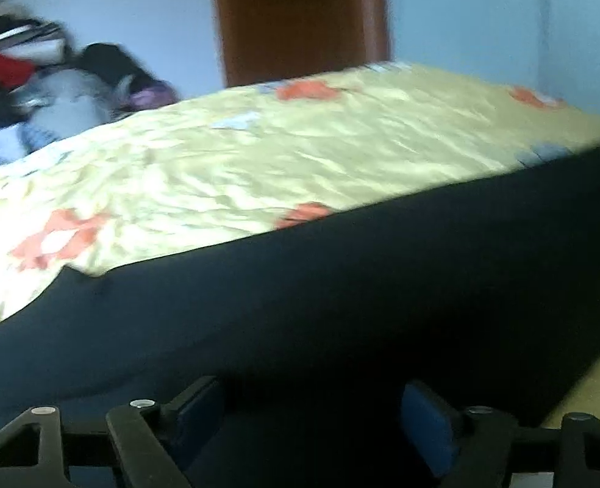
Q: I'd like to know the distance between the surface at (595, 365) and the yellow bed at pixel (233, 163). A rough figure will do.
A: Somewhere around 34 cm.
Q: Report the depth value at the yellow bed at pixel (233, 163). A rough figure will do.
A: The yellow bed at pixel (233, 163) sits about 41 cm away.
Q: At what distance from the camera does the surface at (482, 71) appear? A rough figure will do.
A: 108 cm from the camera.
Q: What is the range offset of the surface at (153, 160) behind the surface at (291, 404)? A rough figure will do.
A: It's 30 cm deeper.
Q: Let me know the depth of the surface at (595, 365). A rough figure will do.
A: Looks like 16 cm.
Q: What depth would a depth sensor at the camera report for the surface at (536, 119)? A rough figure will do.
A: Roughly 45 cm.
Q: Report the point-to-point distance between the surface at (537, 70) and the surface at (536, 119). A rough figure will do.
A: 57 cm or so.
